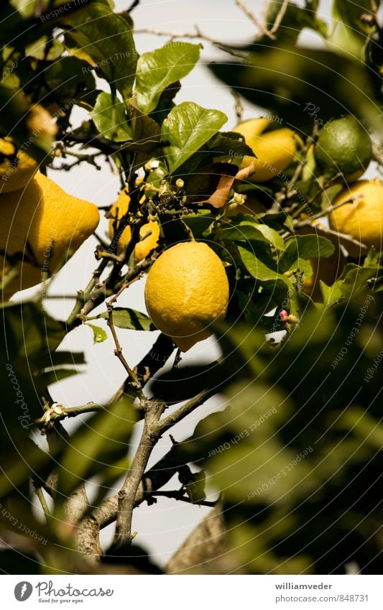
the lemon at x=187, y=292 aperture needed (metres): 0.067
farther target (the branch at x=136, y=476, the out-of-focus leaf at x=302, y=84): branch
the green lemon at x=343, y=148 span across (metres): 0.056
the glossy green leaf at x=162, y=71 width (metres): 0.037
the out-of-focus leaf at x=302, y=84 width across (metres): 0.052
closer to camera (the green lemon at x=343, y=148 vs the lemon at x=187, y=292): lemon
